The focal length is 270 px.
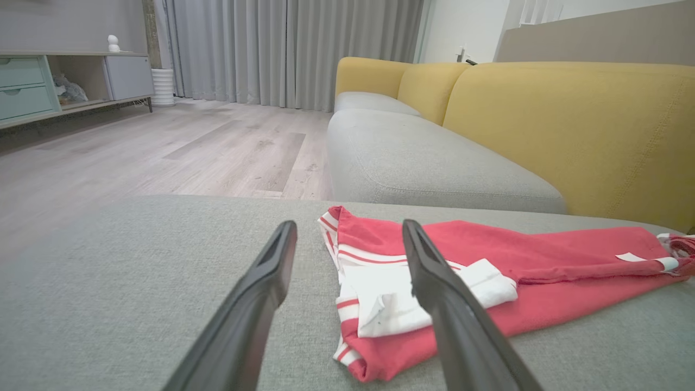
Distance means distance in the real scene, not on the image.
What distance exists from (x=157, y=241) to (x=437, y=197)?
52.2 cm

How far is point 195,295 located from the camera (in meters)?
0.214

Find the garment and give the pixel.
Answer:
(505, 271)

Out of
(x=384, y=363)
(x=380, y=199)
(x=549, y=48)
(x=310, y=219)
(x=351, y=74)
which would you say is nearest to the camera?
(x=384, y=363)

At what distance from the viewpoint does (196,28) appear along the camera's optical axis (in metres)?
2.971

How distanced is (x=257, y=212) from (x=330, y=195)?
0.906m

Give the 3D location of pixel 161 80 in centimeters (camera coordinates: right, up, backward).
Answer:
(-180.6, 123.0, -252.0)

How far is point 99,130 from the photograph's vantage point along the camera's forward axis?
1.760 metres

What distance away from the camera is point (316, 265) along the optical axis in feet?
0.845

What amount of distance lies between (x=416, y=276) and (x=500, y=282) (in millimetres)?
168

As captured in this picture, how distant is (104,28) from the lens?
2.074 metres

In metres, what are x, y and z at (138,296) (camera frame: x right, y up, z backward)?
(-0.169, -0.073, -0.209)

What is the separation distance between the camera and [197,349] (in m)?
0.058

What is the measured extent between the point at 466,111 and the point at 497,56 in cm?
62.0

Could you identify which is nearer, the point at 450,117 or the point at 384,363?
the point at 384,363

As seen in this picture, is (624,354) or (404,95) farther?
(404,95)

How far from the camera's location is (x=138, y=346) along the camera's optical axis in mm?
172

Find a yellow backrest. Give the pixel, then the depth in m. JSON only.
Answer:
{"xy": [575, 130], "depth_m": 0.711}

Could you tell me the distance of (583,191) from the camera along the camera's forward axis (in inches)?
26.47
